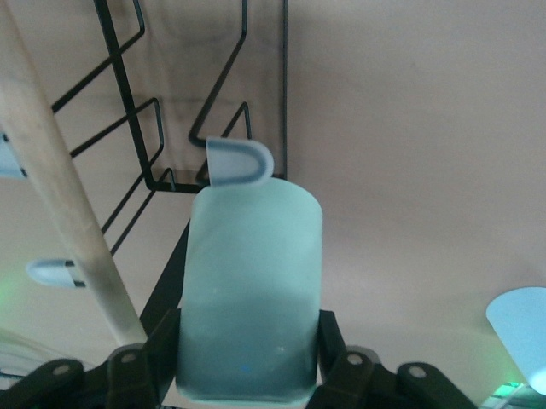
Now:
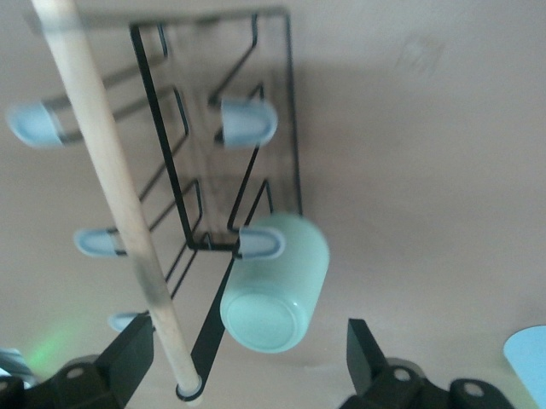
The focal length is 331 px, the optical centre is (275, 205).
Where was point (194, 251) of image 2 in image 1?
[150, 191]
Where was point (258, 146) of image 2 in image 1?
[236, 58]
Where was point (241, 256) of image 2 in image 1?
[208, 183]
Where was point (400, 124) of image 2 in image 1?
[419, 39]
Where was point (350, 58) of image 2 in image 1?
out of view
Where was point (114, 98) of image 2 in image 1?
out of view
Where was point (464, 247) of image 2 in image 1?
[467, 200]
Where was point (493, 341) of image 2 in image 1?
[477, 302]
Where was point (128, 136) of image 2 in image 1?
[63, 32]
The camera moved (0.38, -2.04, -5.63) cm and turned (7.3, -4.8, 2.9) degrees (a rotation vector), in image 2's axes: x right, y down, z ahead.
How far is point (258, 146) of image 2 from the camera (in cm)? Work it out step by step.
In image 1: (236, 58)
Lens distortion: small
Without the rotation = (236, 58) rotated by (-7.3, 4.8, -2.9) degrees = (259, 108)
Shift in y = 108 - 146 = -38 px
Pixels from centre = 108 - 205 = -97 px
Depth = (focal length * move down - pixels from centre * move ahead) / shift = (331 * (-2.04) - (-97) * (-5.63)) / (-38) = (-675.24 - 546.11) / (-38) = -1221.35 / (-38) = 32.1 cm
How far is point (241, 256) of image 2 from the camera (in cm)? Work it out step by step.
In image 1: (208, 183)
Lens distortion: small
Without the rotation = (208, 183) rotated by (-7.3, 4.8, -2.9) degrees = (237, 228)
Shift in y = 228 - 256 = -28 px
Pixels from centre = 228 - 205 = 23 px
Depth = (focal length * move down - pixels from centre * move ahead) / shift = (331 * (-2.04) - 23 * (-5.63)) / (-28) = (-675.24 - (-129.49)) / (-28) = -545.75 / (-28) = 19.5 cm
